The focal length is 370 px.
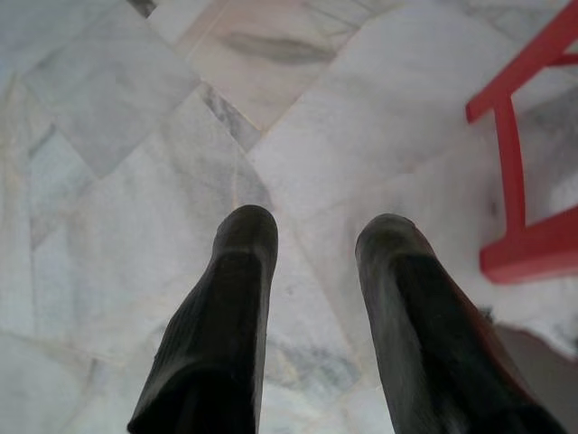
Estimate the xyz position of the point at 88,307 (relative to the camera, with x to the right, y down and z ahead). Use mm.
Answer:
(-429, 191, 765)

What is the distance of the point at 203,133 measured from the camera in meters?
0.774

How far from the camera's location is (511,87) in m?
0.528

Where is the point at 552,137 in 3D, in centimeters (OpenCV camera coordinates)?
(45.0, -13.7, 63.3)

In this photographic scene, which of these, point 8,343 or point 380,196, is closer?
point 380,196

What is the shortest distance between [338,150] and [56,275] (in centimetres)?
66.1

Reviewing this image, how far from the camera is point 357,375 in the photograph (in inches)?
24.71

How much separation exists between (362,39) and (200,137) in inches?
15.48

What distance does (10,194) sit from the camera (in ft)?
2.799

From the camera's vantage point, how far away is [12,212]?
0.845m

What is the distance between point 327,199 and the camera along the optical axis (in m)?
0.694

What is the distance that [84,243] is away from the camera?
792mm

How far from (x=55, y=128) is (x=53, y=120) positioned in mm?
22

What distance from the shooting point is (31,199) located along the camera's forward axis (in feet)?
2.756

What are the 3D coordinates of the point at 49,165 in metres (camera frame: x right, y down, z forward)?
(-0.565, -0.120, 0.844)

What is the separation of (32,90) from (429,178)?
93.4cm

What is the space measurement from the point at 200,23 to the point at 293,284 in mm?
625

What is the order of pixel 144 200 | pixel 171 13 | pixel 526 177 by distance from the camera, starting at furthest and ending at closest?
pixel 171 13 > pixel 144 200 > pixel 526 177

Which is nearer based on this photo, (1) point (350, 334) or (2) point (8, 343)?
(1) point (350, 334)

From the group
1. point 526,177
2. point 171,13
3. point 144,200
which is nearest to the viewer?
point 526,177

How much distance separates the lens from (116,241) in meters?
0.774

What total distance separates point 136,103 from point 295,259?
0.511 meters
